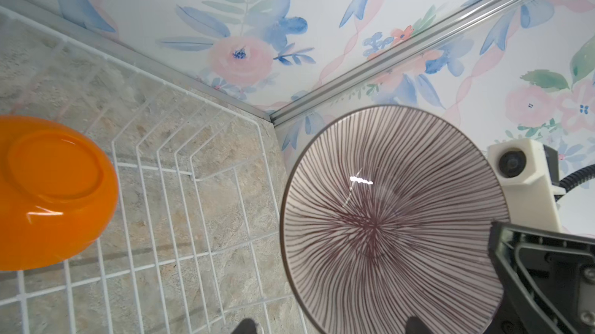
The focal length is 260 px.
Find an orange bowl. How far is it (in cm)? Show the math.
Position in the image: (44, 176)
Endpoints: (45, 120), (45, 265)
Size in the image = 265 - 120 = 145 px
True size ≈ 10.6 cm
Depth = focal length × true size / size in the image = 260 × 10.6 / 145 = 19.0 cm
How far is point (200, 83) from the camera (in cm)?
50.2
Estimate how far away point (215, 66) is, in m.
0.494
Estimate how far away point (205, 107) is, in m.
0.475
